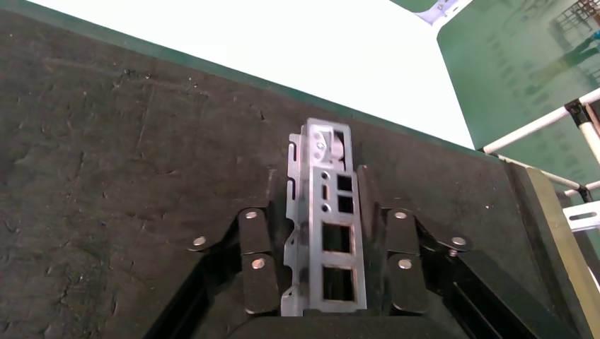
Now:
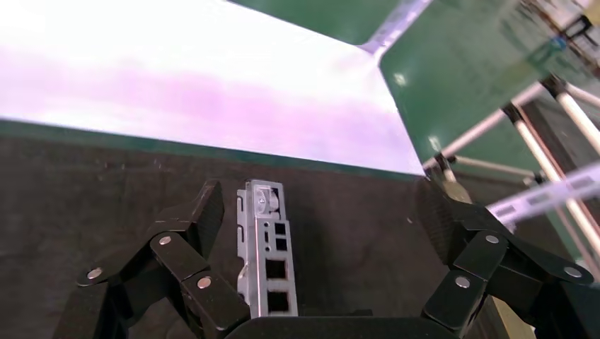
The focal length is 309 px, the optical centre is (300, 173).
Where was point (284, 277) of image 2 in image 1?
[348, 250]
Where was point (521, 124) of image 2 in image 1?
[585, 126]
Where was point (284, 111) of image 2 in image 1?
[331, 70]
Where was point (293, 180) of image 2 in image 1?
[358, 134]
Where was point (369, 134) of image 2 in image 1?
[421, 111]
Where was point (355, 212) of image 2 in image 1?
[427, 186]
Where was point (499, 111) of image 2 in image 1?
[558, 109]
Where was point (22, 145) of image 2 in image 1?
[14, 23]
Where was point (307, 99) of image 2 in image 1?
[357, 61]
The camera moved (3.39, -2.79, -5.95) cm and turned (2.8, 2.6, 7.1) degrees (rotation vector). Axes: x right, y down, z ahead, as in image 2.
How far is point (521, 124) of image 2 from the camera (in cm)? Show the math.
Same point in image 1: (585, 126)
Lens distortion: small
Corrected for the turn = (585, 126) rotated by (-2.8, -2.6, -7.1) degrees = (551, 111)
Disparity in x = 551 - 521 = 30 px
Pixels from centre = 551 - 300 = 251 px
Depth = (focal length * move right - pixels from centre * move ahead) / disparity = (309 * 3.39 - 251 * (-5.95)) / 30 = (1047.51 - (-1493.45)) / 30 = 2540.96 / 30 = 84.7 cm
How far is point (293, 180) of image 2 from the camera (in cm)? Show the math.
Same point in image 1: (358, 134)
Lens distortion: small
Corrected for the turn = (358, 134) rotated by (-2.8, -2.6, -7.1) degrees = (339, 144)
Disparity in x = 339 - 293 = 46 px
Pixels from centre = 339 - 300 = 39 px
Depth = (focal length * move right - pixels from centre * move ahead) / disparity = (309 * 3.39 - 39 * (-5.95)) / 46 = (1047.51 - (-232.05)) / 46 = 1279.56 / 46 = 27.8 cm
